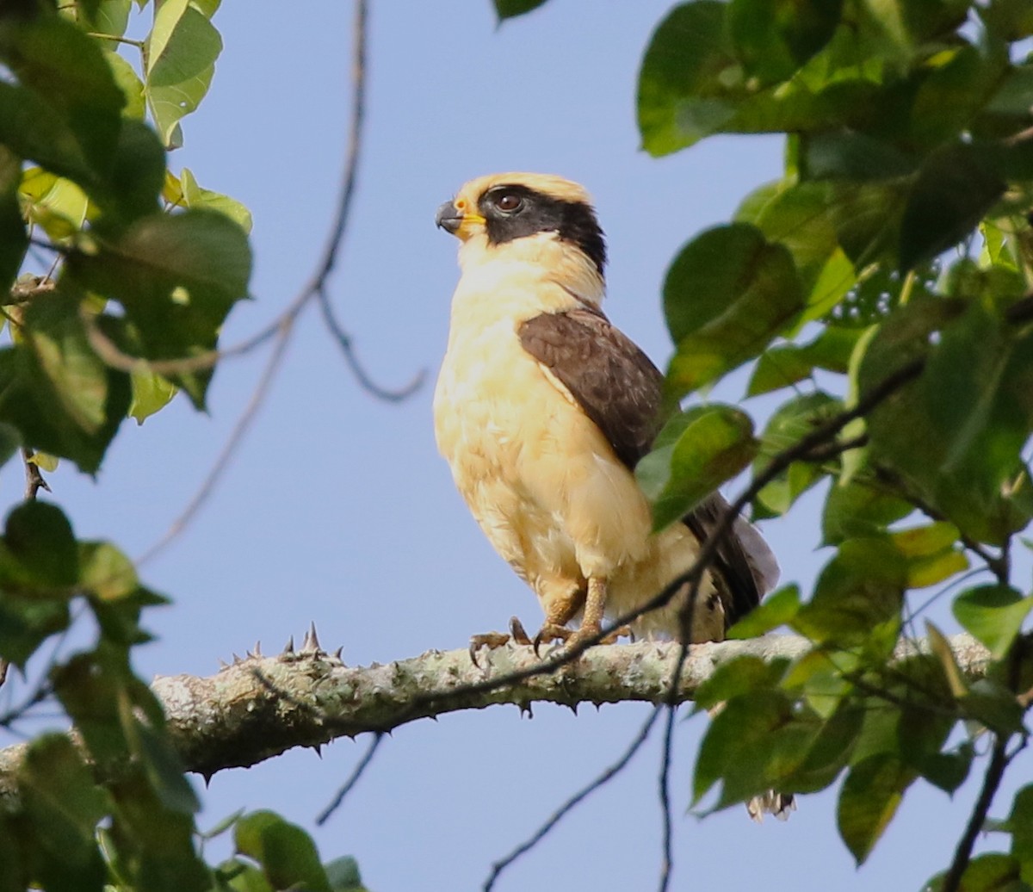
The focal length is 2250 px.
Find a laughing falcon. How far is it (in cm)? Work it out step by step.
Position in the image: (566, 422)
Edge pixels: (471, 182), (652, 633)
Size in pixels = √((652 - 471)² + (633 - 182)²) = 486 px
Real size ≈ 25.5 cm
Distance = focal length · real size / size in pixels = 2250 · 25.5 / 486 = 118.1 cm
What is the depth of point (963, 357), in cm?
58.1
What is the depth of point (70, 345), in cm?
60.8
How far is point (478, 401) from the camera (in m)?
1.17
